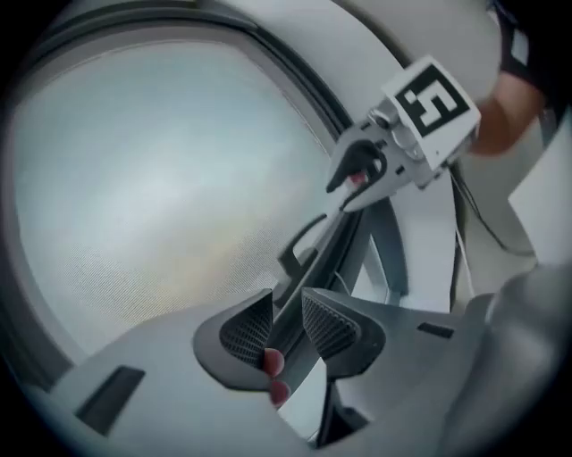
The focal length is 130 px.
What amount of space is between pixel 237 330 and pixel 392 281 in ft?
2.433

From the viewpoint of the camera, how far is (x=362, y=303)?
6.3cm

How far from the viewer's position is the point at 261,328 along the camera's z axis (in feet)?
0.272

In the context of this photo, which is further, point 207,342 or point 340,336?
point 340,336

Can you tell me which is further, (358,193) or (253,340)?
(358,193)

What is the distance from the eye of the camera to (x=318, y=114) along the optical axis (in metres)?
0.330

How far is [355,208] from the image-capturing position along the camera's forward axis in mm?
163

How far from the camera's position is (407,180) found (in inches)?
4.41

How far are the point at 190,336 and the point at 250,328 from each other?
42 millimetres

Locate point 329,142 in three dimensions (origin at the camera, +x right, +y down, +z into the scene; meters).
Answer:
(0.131, -0.258, 0.361)

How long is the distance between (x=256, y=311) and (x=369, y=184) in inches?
6.92

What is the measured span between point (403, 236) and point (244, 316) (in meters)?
0.606

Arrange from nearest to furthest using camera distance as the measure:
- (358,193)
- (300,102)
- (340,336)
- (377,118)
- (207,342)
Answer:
(207,342), (340,336), (377,118), (358,193), (300,102)

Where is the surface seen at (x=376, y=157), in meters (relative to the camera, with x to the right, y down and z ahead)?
(0.131, -0.101, 0.161)

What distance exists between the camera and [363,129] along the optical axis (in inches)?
5.19

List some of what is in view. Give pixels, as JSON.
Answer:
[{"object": "bar", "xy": [308, 259]}]

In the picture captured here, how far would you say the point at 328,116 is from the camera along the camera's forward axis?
322 mm

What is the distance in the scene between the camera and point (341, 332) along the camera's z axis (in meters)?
0.058
